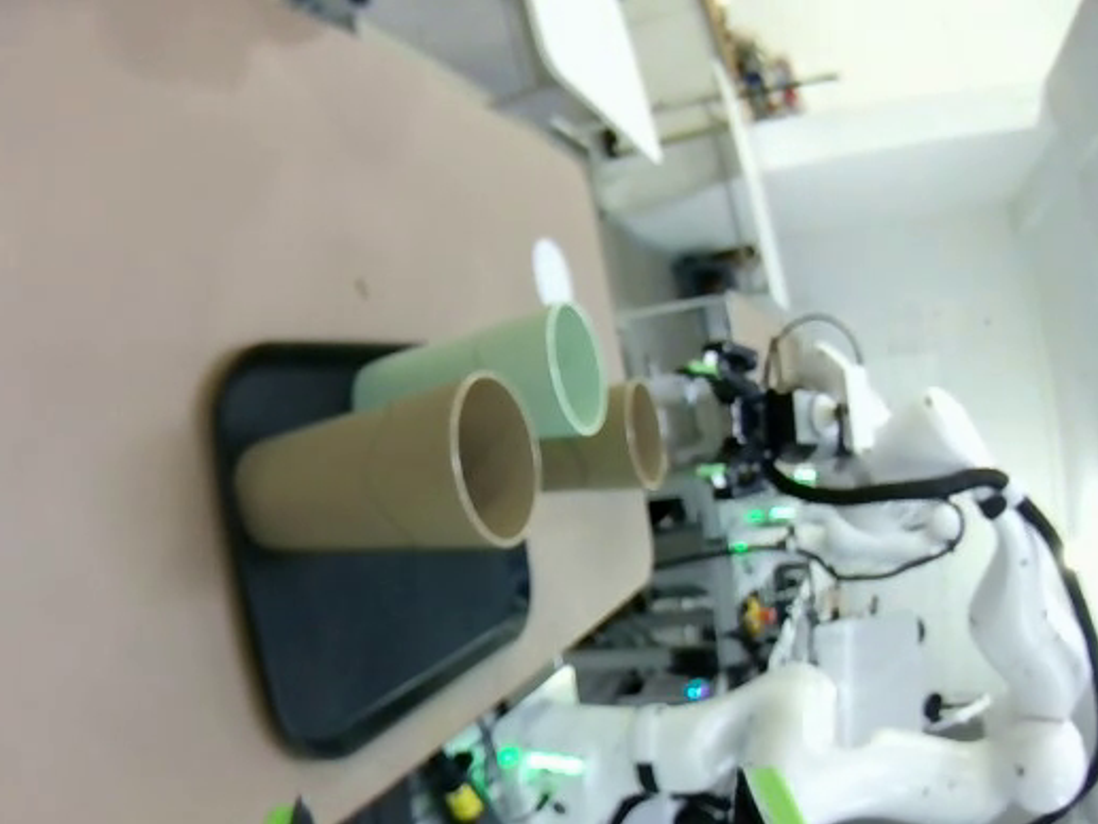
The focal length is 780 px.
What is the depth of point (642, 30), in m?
3.25
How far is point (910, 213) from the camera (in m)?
3.79
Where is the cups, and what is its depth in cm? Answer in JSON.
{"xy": [400, 487], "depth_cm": 36.2}
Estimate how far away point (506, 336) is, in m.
0.47
